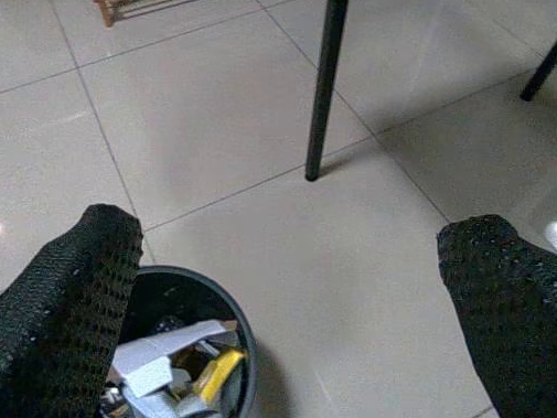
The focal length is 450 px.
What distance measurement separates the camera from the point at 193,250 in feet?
2.65

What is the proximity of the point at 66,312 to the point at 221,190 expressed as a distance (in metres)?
0.81

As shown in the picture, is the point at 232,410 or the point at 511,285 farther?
the point at 232,410

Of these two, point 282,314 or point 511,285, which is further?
point 282,314

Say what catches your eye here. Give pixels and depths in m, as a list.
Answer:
- bin (237, 335): 0.533 m

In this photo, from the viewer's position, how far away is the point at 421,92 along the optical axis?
3.263 ft

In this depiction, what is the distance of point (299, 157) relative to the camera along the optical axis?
2.982ft

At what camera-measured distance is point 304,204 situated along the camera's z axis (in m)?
0.86

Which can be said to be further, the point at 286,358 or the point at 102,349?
the point at 286,358

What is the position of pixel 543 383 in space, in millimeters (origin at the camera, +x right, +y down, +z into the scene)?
(41, 27, 71)

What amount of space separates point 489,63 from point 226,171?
0.66m

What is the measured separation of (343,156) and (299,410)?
0.48 metres

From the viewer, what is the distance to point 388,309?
758 millimetres

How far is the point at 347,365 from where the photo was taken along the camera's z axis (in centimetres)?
71.3

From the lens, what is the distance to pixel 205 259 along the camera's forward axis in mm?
801

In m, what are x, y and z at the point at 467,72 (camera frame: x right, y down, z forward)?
(0.429, -0.312, 1.021)

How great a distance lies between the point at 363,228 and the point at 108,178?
1.674ft

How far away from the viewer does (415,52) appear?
105.5 centimetres
